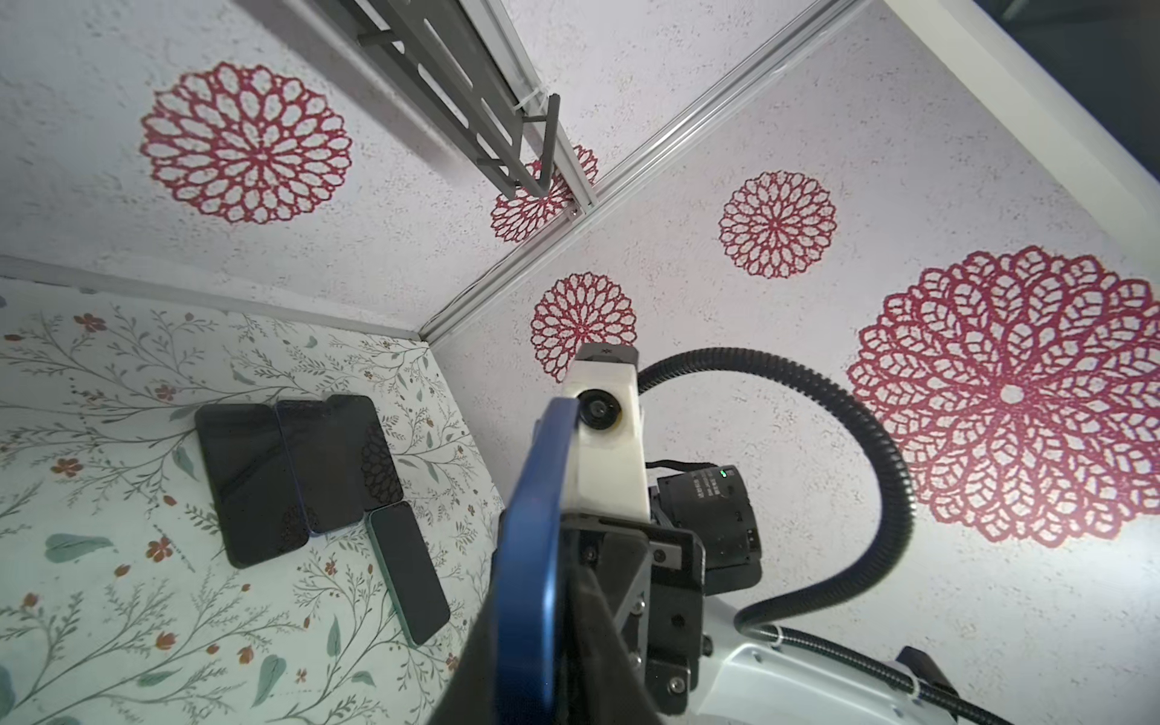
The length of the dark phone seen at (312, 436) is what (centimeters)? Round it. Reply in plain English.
I'd guess 14 centimeters.
